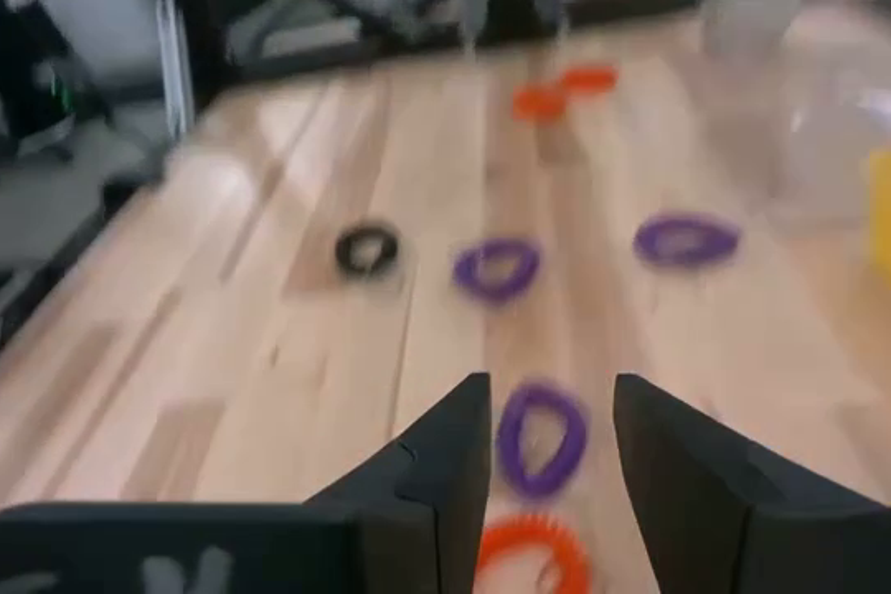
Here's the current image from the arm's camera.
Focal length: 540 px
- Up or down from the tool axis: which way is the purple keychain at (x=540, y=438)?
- Move the gripper down.
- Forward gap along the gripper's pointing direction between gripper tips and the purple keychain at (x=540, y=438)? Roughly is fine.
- Close to 10 cm.
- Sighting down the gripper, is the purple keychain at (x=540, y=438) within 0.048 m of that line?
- Nope
